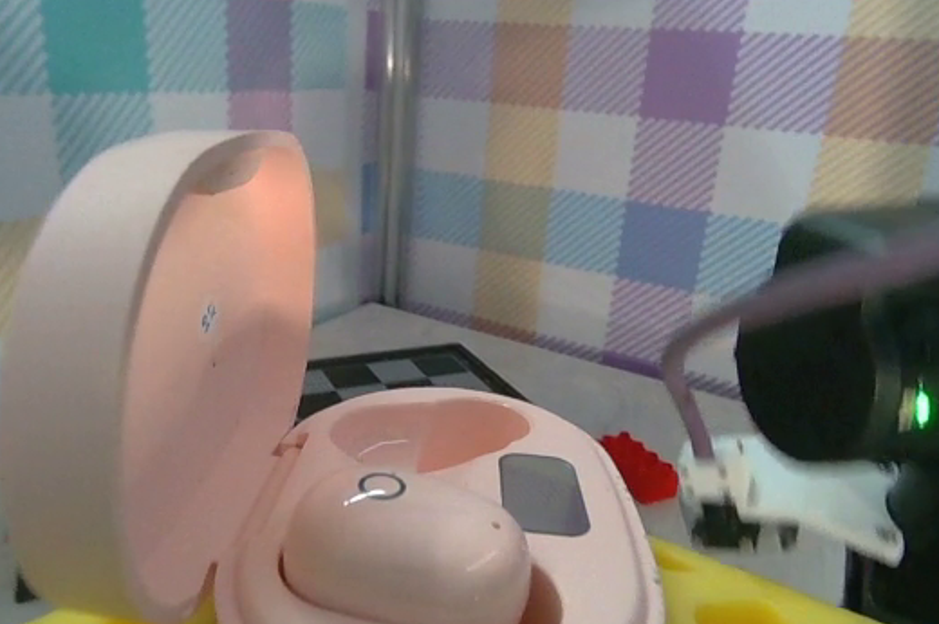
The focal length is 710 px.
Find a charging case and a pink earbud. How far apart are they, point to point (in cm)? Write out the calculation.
Charging case: pixel (111, 357), depth ≈ 4.9 cm
Pink earbud: pixel (412, 552), depth ≈ 6.1 cm
Difference in the image plane ≈ 2.7 cm
Depth difference = 6.1 - 4.9 = 1.2 cm
Total distance = sqrt(difference in the image plane^2 + depth difference^2) = sqrt(2.7^2 + 1.2^2) = 3.0 cm
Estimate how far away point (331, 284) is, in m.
0.86
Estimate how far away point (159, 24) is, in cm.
58.4
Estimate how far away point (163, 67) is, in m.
0.59
